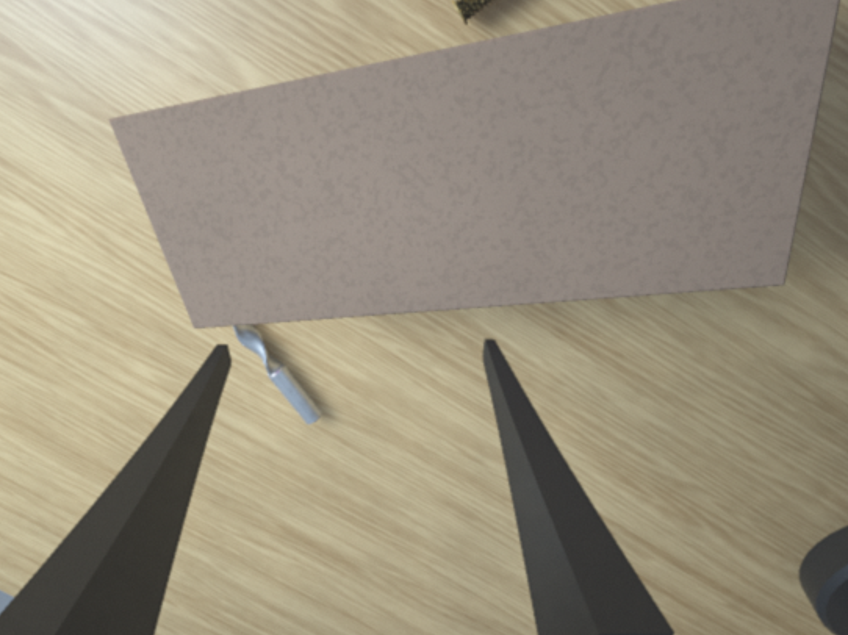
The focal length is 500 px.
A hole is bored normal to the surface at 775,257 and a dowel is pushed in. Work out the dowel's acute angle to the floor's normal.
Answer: 0°
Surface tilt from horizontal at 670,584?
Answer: 0°
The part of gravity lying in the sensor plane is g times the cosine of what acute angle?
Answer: 60°
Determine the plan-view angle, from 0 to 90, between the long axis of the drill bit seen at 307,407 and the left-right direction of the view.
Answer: 59°
